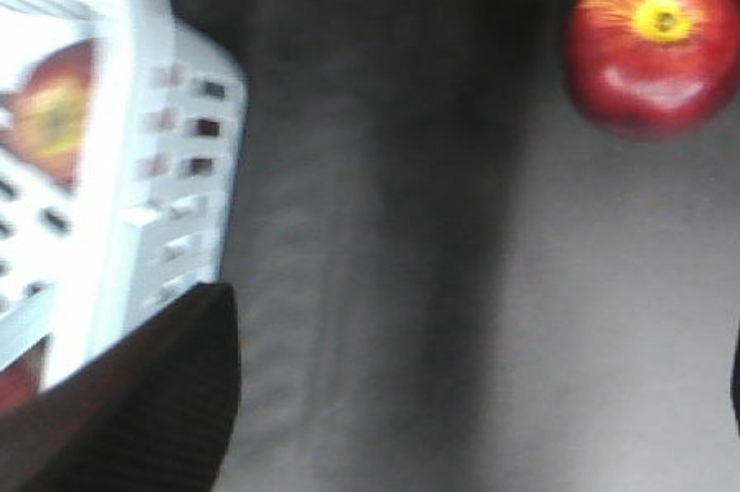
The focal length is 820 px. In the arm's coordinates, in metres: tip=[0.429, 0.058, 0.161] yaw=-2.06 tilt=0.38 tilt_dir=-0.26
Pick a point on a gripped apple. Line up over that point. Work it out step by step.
Gripped apple: pixel (659, 32)
Where the gripper would land: (529, 207)
Error right in the image ≈ 0.049 m
Error up in the image ≈ 0.074 m
Image right, in the arm's axes = (cos(yaw), sin(yaw)) = (cos(-2.06), sin(-2.06)) = (-0.470, -0.883)
Image up, in the arm's axes = (-sin(yaw), cos(yaw)) = (0.883, -0.470)
Move = error right × image right + error up × image up = 0.049 × (-0.470, -0.883) + 0.074 × (0.883, -0.470) = (0.042, -0.078) m
New position = tip + move = (0.429, 0.058) + (0.042, -0.078) = (0.471, -0.020) m
Distance to move = √(0.042² + (-0.078)²) = 0.089 m
Lined up before moving (within 0.02 m)? 0.089 ≥ 0.02, so no
